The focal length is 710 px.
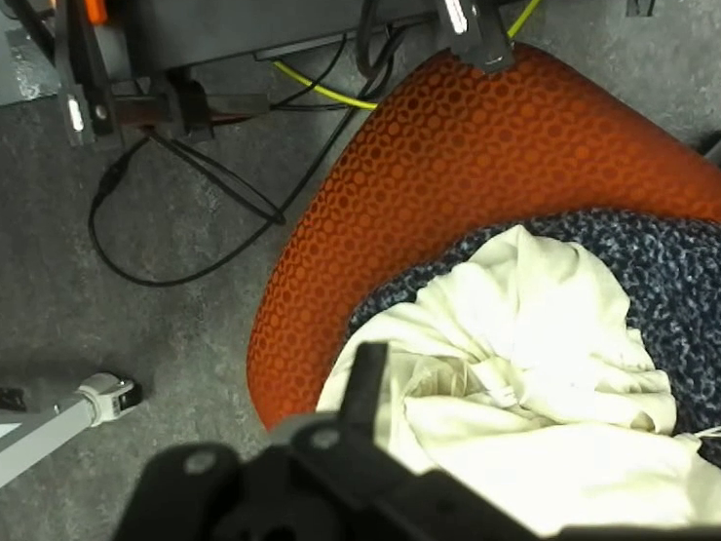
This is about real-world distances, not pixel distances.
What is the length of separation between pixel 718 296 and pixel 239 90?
896 mm

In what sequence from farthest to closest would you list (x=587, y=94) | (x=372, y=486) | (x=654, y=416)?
1. (x=587, y=94)
2. (x=654, y=416)
3. (x=372, y=486)

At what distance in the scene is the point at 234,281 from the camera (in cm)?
131.5

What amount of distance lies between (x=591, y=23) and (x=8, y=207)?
1097 mm

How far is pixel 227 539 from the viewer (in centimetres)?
11.0

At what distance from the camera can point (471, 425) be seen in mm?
515

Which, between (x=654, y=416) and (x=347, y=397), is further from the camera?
(x=654, y=416)

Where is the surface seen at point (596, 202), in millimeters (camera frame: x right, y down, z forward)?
(204, -59, 599)

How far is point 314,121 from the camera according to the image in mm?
1200

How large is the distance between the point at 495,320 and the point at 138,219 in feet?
3.115

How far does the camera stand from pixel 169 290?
4.466 feet

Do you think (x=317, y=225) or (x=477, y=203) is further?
(x=317, y=225)

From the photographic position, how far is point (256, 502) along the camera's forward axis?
0.113 meters

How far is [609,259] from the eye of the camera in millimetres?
548

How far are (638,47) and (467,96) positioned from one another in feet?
1.739

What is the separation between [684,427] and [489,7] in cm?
36.1

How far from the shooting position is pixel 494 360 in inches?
21.30

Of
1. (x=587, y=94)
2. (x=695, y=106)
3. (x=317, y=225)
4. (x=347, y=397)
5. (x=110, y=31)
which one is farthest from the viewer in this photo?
(x=695, y=106)

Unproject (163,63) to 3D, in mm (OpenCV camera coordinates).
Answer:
(-118, -125, 452)

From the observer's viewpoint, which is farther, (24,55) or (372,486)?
(24,55)

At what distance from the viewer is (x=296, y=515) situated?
0.378 ft

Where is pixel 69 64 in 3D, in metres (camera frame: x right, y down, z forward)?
(-0.160, -0.114, 0.420)

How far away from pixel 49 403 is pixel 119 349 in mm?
213
